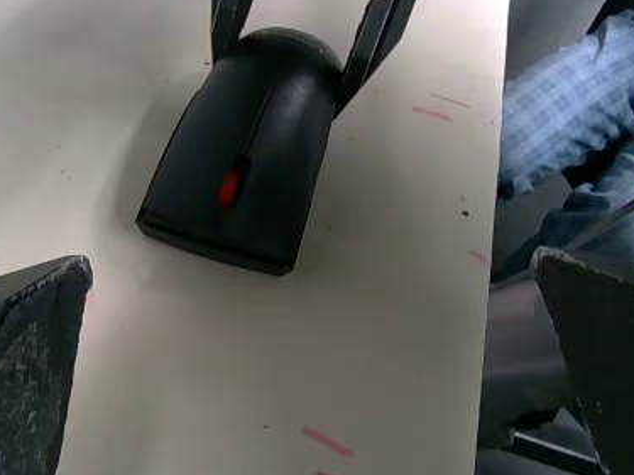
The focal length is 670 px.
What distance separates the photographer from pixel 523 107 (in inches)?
37.96

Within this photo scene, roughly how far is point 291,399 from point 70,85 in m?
0.17

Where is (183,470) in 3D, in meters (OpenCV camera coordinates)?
(-0.035, 0.062, 0.176)

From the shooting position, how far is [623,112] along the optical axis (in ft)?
3.23

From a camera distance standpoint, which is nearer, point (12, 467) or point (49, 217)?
point (12, 467)

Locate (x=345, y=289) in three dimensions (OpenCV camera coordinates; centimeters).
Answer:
(1.0, 1.8, 23.8)

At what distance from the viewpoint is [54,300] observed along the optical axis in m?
0.09

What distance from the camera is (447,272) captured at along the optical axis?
0.847 feet

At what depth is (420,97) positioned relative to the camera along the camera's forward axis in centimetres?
34.7

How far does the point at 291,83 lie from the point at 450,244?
0.09m

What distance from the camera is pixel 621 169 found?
0.94 m

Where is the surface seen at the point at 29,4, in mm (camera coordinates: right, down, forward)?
(-143, -117, 316)

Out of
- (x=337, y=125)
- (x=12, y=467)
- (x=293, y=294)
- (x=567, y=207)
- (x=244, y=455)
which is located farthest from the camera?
(x=567, y=207)

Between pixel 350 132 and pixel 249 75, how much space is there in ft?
0.22

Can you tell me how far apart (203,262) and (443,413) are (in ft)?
0.30

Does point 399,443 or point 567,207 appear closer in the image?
point 399,443

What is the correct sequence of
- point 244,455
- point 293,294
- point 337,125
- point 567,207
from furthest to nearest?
point 567,207, point 337,125, point 293,294, point 244,455

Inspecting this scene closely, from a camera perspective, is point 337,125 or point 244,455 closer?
point 244,455

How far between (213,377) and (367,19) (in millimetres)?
160

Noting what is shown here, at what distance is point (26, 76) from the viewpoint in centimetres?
27.6

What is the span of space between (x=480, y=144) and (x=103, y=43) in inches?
7.42

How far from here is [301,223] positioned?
0.23m

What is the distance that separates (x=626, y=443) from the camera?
84 millimetres
